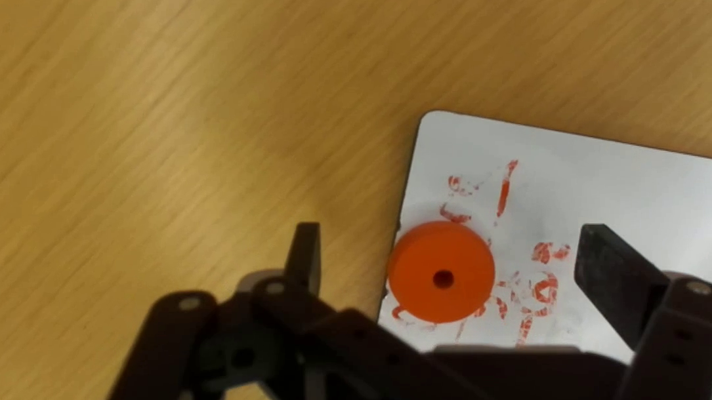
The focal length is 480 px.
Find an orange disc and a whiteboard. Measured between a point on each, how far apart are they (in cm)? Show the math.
Orange disc: pixel (440, 260), depth ≈ 16.8 cm
Whiteboard: pixel (688, 206), depth ≈ 17.3 cm
Offset in the image plane ≈ 9.2 cm
Depth offset = 17.3 - 16.8 = 0.5 cm
Total distance = sqrt(offset in the image plane^2 + depth offset^2) = sqrt(9.2^2 + 0.5^2) = 9.2 cm
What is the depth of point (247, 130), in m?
0.172
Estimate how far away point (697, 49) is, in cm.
16.3
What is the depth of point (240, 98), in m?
0.169
